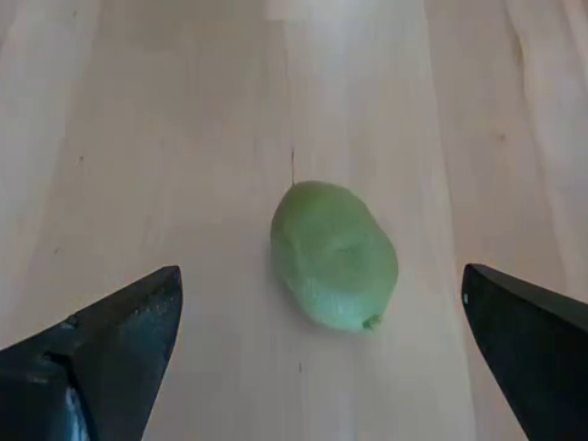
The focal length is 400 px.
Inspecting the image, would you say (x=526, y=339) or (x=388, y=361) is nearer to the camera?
(x=526, y=339)

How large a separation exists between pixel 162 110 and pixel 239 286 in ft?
0.324

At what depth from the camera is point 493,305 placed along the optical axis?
0.094m

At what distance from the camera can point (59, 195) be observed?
0.180 meters

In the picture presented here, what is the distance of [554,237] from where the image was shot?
7.29 inches

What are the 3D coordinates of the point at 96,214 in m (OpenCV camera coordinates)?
(-0.090, -0.002, 0.178)

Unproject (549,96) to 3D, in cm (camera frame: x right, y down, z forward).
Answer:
(13.6, -6.6, 21.5)

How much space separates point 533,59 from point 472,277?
7.15 inches

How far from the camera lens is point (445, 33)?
22.8cm

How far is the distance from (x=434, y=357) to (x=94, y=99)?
0.201m

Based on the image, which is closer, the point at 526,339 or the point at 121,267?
the point at 526,339

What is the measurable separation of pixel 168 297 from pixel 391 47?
0.623ft

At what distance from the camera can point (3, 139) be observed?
0.621 ft

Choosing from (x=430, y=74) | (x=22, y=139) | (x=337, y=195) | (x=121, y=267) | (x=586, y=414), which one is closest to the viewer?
(x=586, y=414)

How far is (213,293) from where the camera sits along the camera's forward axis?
0.168m

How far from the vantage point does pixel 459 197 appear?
19.0cm

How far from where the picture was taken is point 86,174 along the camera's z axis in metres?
0.185

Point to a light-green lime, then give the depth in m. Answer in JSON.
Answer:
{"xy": [332, 255], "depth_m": 0.139}
